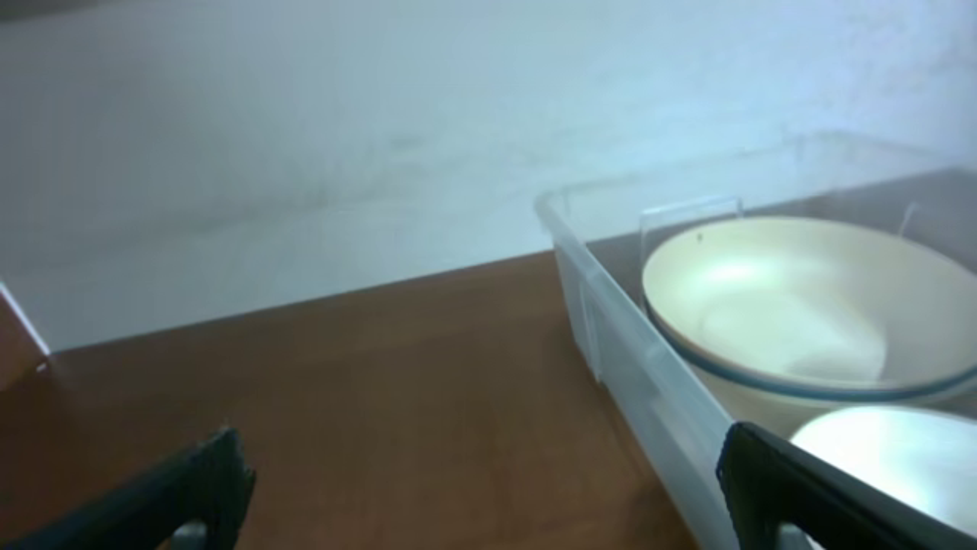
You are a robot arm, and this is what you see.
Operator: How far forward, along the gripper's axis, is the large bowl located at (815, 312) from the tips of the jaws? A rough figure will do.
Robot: approximately 0.26 meters
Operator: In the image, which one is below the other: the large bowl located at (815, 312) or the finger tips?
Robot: the finger tips
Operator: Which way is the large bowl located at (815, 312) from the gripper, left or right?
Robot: right
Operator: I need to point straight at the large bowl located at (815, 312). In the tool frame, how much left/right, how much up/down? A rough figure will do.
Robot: 0.25 meters right, 0.12 meters down
